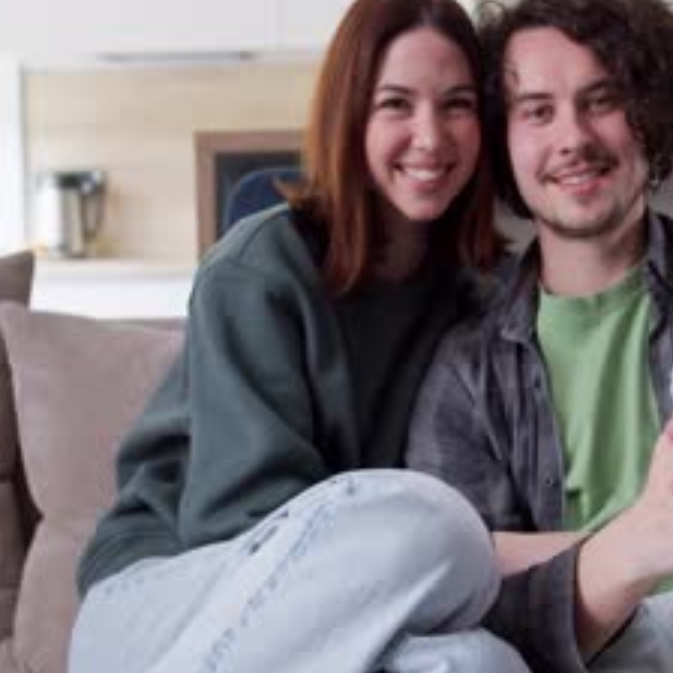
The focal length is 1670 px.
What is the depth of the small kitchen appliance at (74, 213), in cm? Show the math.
Opposite edges: (70, 169), (70, 258)
Physical size ≈ 30.5 cm
Apparent size = 258 - 169 = 89 px
Depth = focal length · physical size / apparent size = 1670 · 30.5 / 89 = 572.3 cm
